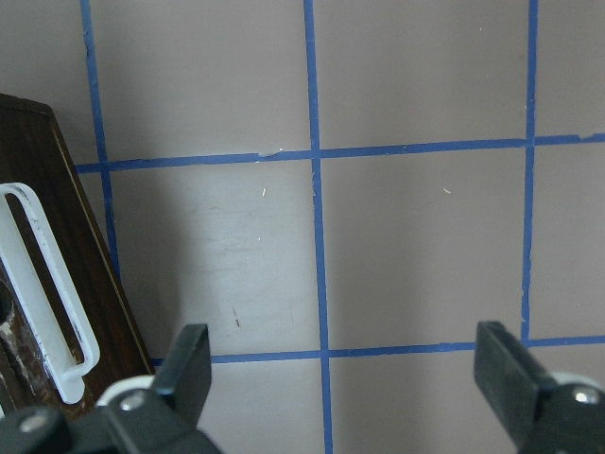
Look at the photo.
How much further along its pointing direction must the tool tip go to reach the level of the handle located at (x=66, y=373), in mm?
172
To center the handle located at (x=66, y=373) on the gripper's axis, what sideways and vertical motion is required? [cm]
left by 21.2, then down by 12.0
